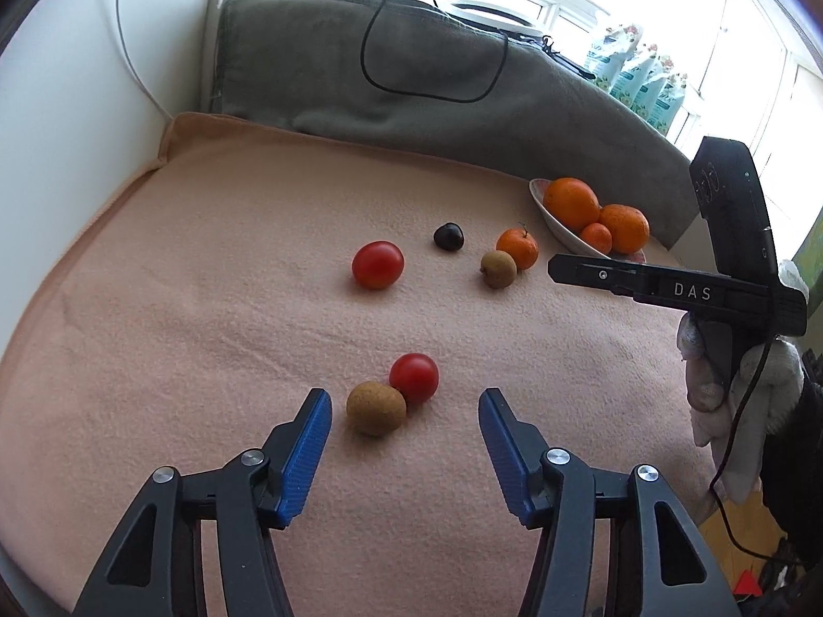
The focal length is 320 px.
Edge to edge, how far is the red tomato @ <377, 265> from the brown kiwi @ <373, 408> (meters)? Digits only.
0.08

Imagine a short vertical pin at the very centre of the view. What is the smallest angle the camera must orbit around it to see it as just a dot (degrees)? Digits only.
46

